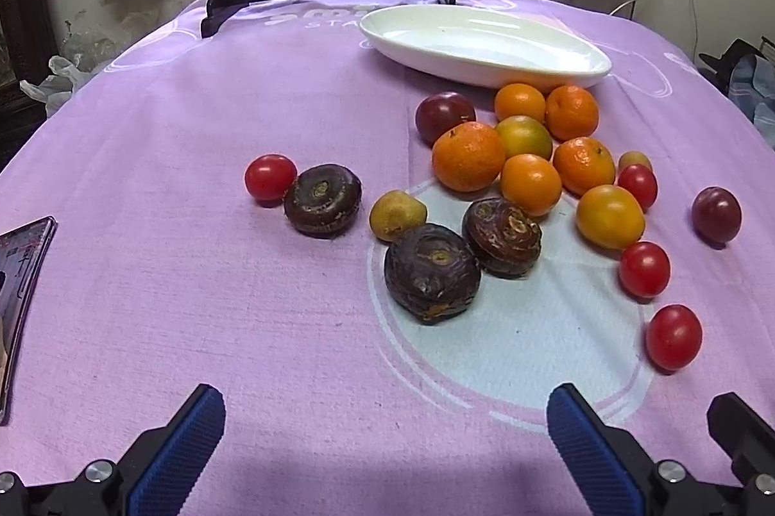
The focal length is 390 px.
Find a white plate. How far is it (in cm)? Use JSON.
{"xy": [474, 46], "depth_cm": 37.5}
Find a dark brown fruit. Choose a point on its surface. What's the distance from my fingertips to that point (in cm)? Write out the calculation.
Where the fingertips would meet: pixel (383, 381), depth ≈ 13.1 cm
Dark brown fruit: pixel (431, 272), depth ≈ 16.6 cm
Forward = object depth - fingertip depth = 16.6 - 13.1 = 3.5 cm
Right of the fingertips ≈ 2.0 cm
Down from the fingertips ≈ -3.8 cm
Straight-line distance = √(forward² + right² + down²) = √(3.5² + 2.0² + (-3.8)²) = 5.5 cm
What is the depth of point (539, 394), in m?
0.153
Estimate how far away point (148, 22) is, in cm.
94.3
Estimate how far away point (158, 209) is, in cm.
22.0
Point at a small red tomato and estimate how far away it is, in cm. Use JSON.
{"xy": [673, 336], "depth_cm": 14.5}
